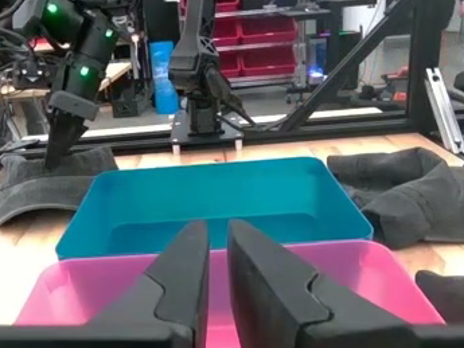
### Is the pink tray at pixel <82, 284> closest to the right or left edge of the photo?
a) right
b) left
b

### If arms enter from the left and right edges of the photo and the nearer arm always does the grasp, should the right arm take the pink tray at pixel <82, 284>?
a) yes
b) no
b

